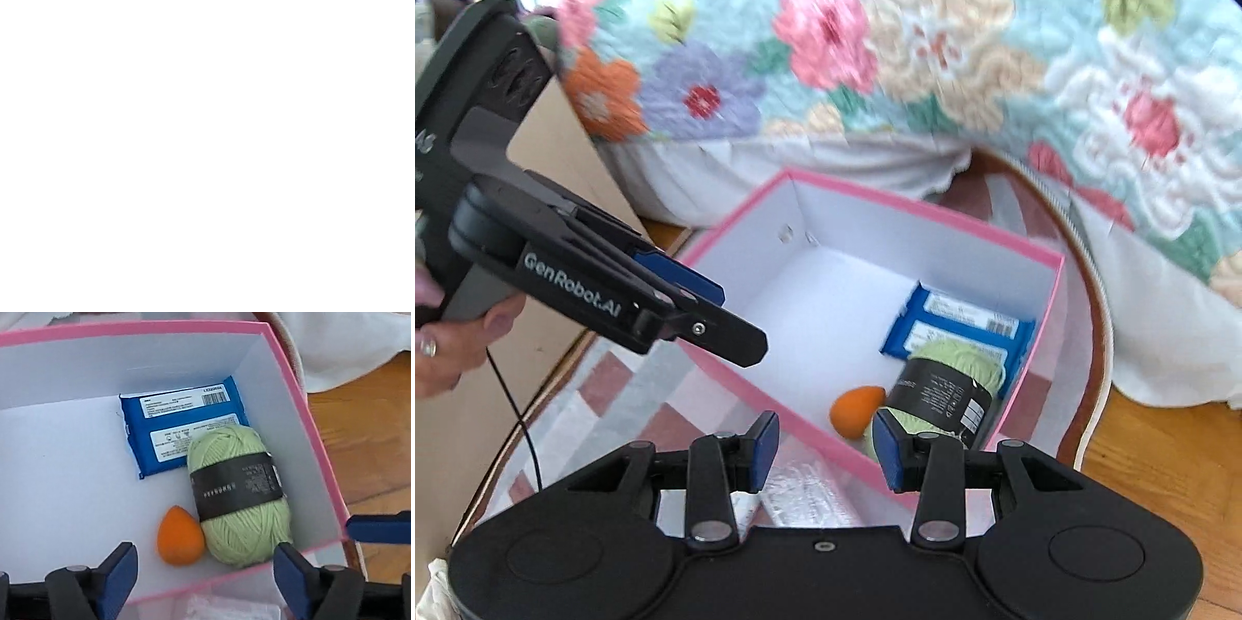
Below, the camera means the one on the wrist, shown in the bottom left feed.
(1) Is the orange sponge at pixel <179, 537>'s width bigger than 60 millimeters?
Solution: no
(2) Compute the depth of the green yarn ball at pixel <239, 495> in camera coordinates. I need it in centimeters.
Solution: Looks like 30.0 centimeters.
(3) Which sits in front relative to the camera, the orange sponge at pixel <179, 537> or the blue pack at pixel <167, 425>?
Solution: The orange sponge is closer to the camera.
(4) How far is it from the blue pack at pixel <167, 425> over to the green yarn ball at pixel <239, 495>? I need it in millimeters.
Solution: They're about 109 millimeters apart.
